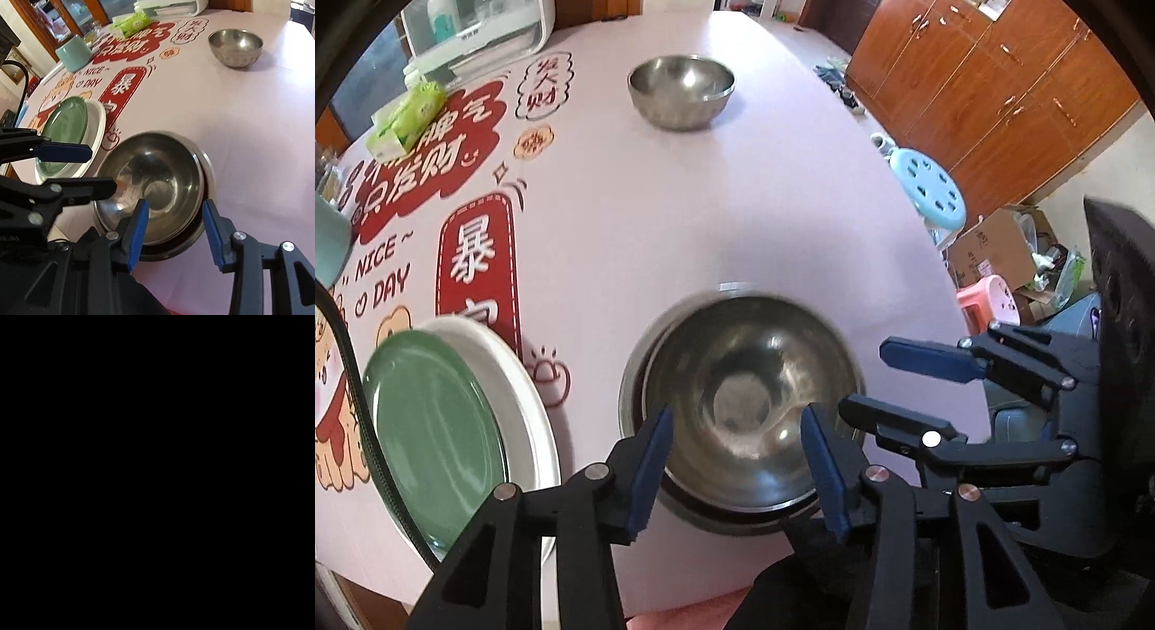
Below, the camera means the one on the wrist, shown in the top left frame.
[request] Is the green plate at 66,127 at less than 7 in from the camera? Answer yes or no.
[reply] No
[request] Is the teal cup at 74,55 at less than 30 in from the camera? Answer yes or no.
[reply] Yes
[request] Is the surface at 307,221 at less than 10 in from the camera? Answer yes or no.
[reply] Yes
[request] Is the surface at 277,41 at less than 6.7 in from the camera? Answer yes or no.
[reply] No
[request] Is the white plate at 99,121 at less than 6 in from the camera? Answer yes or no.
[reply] No
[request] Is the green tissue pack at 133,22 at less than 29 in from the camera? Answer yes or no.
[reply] Yes
